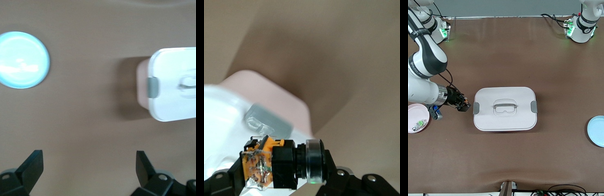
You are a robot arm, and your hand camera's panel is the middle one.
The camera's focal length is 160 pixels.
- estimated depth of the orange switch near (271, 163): 12 centimetres.
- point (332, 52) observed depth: 31 centimetres.
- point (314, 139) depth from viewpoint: 14 centimetres.
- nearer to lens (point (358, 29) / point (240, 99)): Point (240, 99).
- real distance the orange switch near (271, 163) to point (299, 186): 6 centimetres.
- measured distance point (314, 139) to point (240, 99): 12 centimetres.
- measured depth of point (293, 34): 30 centimetres.
